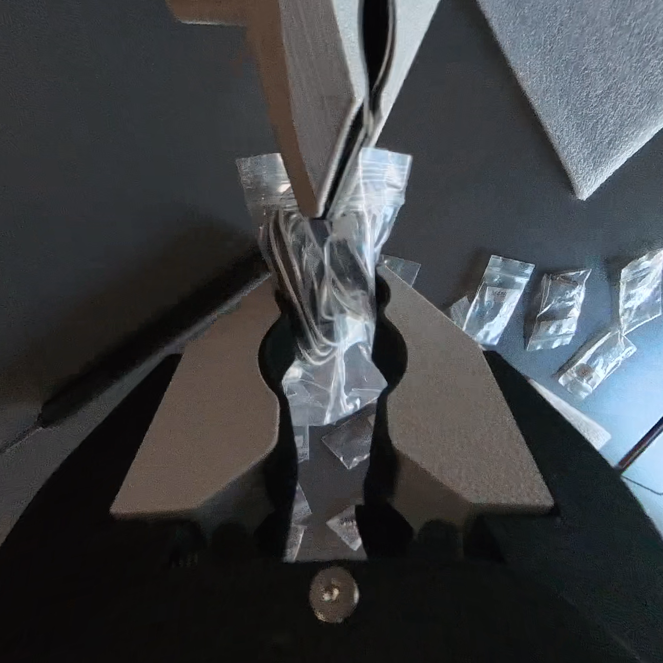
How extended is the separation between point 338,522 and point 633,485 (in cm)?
32.8

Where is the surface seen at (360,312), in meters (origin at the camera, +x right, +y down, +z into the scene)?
(0.009, -0.006, 0.118)

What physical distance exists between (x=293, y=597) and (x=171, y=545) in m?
0.021

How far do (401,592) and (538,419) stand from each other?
0.142ft

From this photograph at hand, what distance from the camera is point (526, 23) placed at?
202mm

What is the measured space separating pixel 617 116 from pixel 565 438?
25.7cm

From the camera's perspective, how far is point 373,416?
0.993 feet

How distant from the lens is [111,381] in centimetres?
22.8

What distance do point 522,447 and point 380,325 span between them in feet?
0.152

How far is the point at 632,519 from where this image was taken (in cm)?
6.3

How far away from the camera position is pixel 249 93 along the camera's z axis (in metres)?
0.192

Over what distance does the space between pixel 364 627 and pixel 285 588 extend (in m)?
0.010

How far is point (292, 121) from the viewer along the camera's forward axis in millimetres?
81

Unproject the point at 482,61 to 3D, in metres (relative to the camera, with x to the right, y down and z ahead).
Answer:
(0.081, -0.144, 0.209)

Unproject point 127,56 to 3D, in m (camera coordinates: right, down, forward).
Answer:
(-0.089, -0.121, 0.175)

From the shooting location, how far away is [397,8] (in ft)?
0.278

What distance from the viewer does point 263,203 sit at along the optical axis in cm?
10.9

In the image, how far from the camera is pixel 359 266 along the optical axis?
110 millimetres
